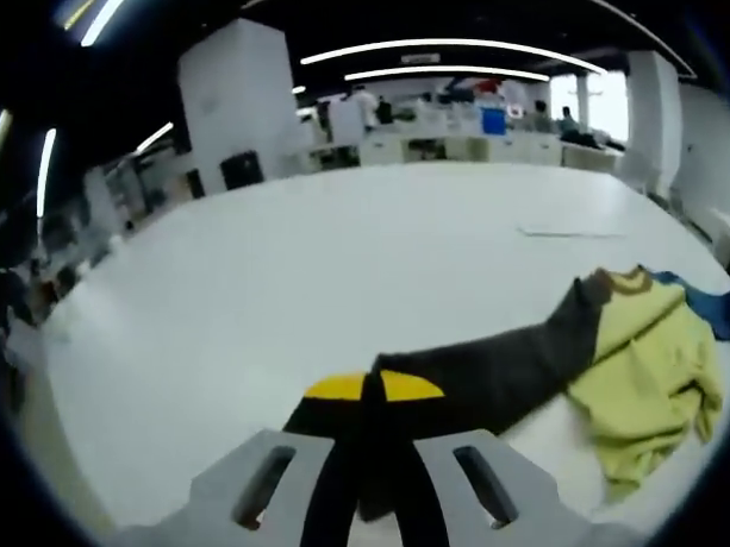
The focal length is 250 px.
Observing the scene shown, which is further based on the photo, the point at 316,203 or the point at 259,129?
the point at 259,129

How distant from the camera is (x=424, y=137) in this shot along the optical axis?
1954mm

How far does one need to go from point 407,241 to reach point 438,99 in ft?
20.199

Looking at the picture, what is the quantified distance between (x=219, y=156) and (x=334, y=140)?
4.248 ft

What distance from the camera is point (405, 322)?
0.261 metres

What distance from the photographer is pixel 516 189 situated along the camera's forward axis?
0.558 meters

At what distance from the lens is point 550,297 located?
24.3 centimetres

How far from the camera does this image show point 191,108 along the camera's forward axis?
186.6 centimetres

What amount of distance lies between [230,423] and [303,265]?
26.2 cm

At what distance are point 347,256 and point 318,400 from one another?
0.315 meters

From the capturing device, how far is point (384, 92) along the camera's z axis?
5.051 m

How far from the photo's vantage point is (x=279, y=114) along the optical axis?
2.326 m

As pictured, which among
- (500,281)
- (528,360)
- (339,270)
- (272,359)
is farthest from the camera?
(339,270)

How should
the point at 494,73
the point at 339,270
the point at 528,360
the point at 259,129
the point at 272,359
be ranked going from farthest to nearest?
the point at 494,73
the point at 259,129
the point at 339,270
the point at 272,359
the point at 528,360

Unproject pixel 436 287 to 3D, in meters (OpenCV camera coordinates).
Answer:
(0.087, 0.017, 0.300)

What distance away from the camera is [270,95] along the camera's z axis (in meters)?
2.137

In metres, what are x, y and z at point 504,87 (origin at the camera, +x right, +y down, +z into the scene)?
(3.212, -4.285, 3.982)

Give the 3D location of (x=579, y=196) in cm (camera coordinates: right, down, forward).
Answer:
(58.9, -20.5, 48.4)

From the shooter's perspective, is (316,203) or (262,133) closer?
(316,203)

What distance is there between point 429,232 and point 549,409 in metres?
0.333

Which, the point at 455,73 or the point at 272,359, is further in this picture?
the point at 455,73

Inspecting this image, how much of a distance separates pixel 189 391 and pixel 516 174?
0.950 m

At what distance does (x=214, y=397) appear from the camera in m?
0.203
